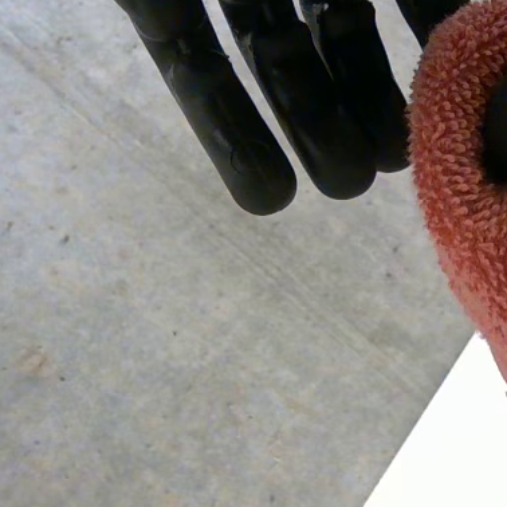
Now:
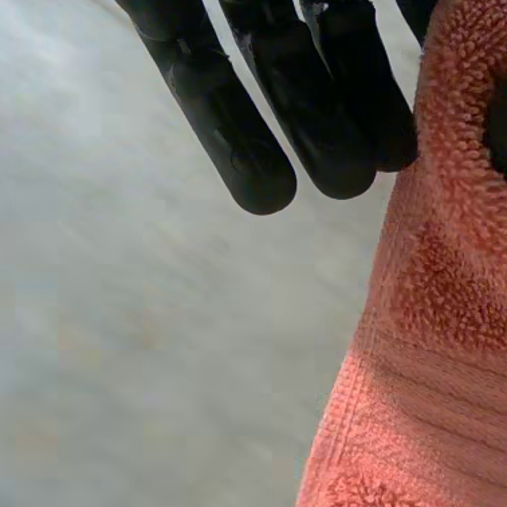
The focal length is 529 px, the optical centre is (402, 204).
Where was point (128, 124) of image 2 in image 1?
[24, 162]
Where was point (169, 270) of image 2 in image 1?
[61, 305]
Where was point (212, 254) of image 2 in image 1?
[105, 290]
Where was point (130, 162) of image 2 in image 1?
[25, 201]
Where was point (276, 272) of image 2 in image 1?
[166, 309]
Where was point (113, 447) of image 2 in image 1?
out of view
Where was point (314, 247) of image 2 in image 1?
[203, 285]
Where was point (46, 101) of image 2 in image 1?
out of view
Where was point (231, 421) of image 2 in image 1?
[115, 446]
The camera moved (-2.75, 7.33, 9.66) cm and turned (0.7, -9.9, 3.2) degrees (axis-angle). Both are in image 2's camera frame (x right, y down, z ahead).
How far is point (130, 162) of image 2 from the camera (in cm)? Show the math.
In image 1: (25, 201)
Lens distortion: small
Without the rotation = (25, 201) rotated by (-0.7, 9.9, -3.2) degrees = (149, 224)
Parallax in y = 224 − 162 = 62 px
Pixels from centre = 224 − 204 = 20 px
Depth = (focal length × move down − pixels from centre × move ahead) / parallax = (529 × 7.33 − 20 × 9.66) / 62 = (3877.57 − 193.2) / 62 = 3684.37 / 62 = 59.4 cm
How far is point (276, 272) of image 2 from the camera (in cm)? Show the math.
In image 1: (166, 309)
Lens distortion: small
Without the rotation = (166, 309) rotated by (-0.7, 9.9, -3.2) degrees = (274, 319)
Parallax in y = 319 − 272 = 47 px
Pixels from centre = 319 − 204 = 115 px
Depth = (focal length × move down − pixels from centre × move ahead) / parallax = (529 × 7.33 − 115 × 9.66) / 47 = (3877.57 − 1110.9) / 47 = 2766.67 / 47 = 58.9 cm
